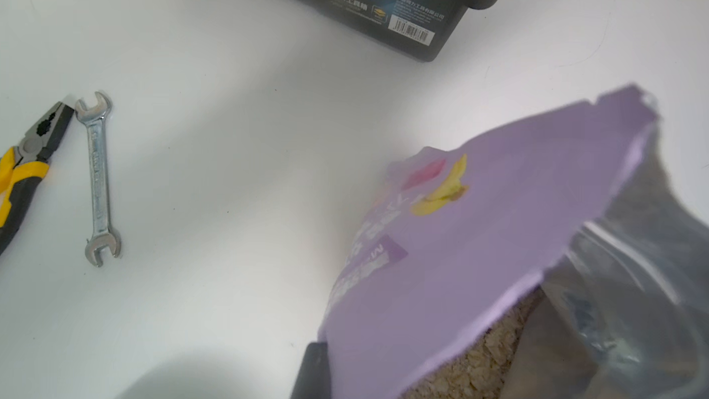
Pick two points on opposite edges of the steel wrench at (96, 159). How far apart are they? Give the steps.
Physical size: about 12.5 cm
Edge pixels: (93, 106), (102, 249)
Size in the image = sqrt((102 - 93)^2 + (249 - 106)^2) = 143 px
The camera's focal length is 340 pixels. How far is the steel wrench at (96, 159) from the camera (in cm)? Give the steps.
Depth = focal length * physical size / size in the image = 340 * 12.5 / 143 = 29.7 cm
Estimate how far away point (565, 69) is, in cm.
35.1
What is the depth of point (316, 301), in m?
0.29
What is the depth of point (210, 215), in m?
0.30
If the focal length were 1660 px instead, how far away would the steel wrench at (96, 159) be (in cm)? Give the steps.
Depth = focal length * physical size / size in the image = 1660 * 12.5 / 143 = 145.1 cm
